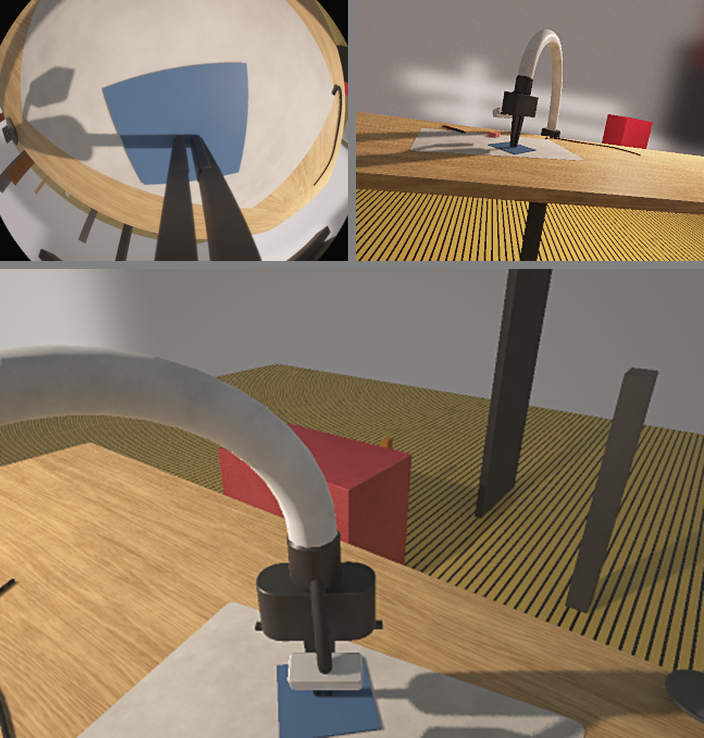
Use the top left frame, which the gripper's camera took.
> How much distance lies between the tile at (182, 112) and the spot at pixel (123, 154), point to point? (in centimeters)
6.9 cm
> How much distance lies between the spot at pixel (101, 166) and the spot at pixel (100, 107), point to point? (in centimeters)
7.3 cm
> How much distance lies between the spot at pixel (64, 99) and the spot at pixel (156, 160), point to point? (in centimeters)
11.1 cm
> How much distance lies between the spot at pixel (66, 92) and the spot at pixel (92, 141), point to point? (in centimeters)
5.6 cm
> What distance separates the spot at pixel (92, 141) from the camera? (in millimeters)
101 mm
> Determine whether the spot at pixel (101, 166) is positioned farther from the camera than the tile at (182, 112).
yes
